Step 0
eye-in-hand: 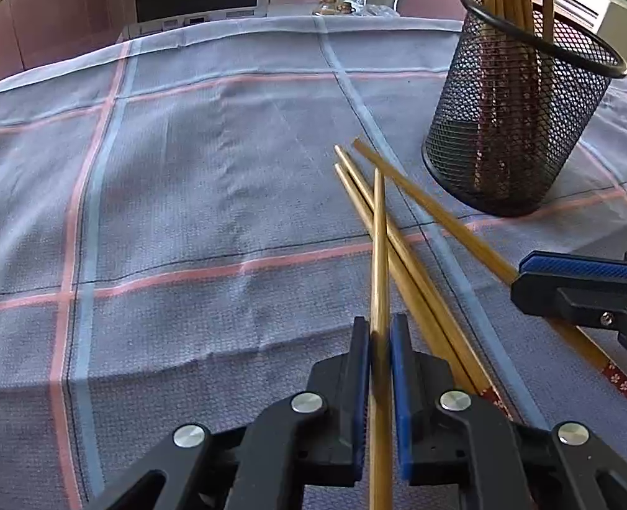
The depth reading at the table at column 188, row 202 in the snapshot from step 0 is 0.176 m.
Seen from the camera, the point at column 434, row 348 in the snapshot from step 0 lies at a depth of 0.136 m.
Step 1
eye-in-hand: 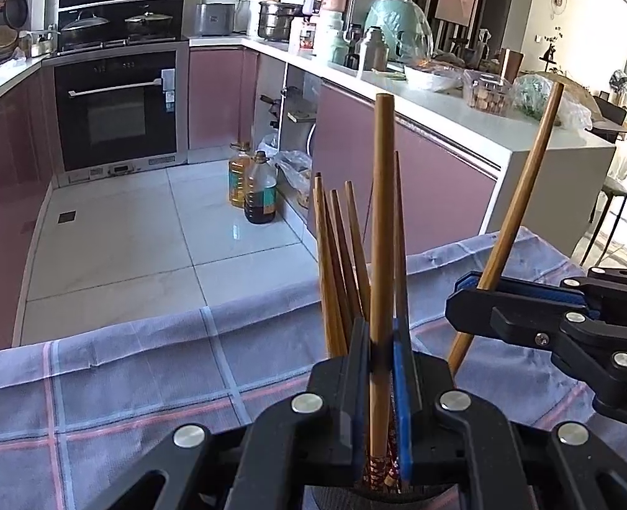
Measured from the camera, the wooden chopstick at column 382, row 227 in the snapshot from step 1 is 0.110 m away.
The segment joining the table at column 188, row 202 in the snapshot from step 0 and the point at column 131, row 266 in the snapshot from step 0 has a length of 0.042 m.
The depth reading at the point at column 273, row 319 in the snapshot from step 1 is 0.364 m.
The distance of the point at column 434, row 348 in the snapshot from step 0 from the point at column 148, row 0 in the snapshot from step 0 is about 2.441 m.
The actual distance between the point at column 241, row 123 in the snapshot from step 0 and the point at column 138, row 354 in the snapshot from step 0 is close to 0.142 m.
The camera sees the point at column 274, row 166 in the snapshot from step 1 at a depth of 1.826 m.
